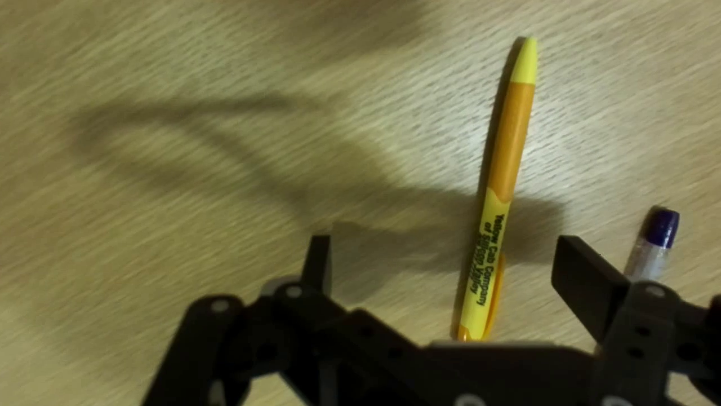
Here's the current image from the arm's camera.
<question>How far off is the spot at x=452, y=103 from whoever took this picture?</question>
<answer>About 159mm.</answer>
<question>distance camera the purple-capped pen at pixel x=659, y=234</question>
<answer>About 171mm.</answer>
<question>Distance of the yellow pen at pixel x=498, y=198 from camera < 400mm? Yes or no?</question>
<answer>Yes.</answer>
